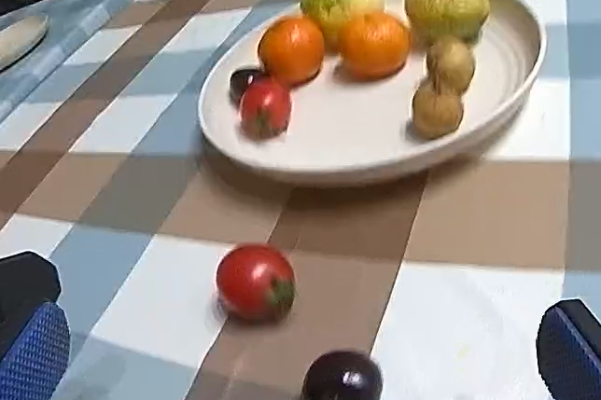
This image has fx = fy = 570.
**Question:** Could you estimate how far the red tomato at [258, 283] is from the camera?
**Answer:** The depth is 211 millimeters.

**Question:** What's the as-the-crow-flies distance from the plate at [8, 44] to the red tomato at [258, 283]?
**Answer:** It comes to 939 millimeters.

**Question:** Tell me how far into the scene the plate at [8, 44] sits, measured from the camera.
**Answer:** I'd say 949 millimeters.

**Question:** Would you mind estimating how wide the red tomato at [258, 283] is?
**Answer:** 30 millimeters wide.

